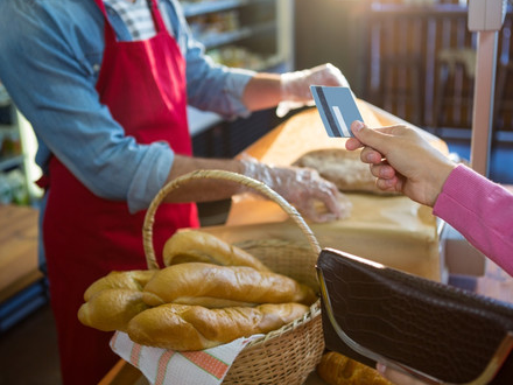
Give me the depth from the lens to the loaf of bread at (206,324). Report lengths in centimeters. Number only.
124.2
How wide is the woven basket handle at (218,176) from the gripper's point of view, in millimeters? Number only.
210
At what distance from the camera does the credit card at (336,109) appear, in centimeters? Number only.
129.9
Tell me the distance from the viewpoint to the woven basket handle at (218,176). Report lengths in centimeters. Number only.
136.4
